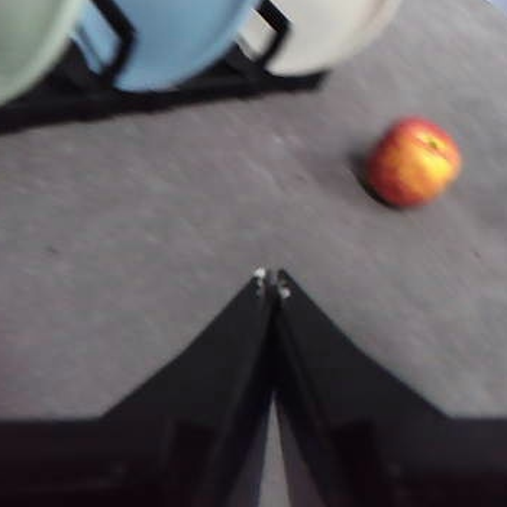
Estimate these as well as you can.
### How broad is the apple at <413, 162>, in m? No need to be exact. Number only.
0.08

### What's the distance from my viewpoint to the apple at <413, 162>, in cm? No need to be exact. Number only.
53

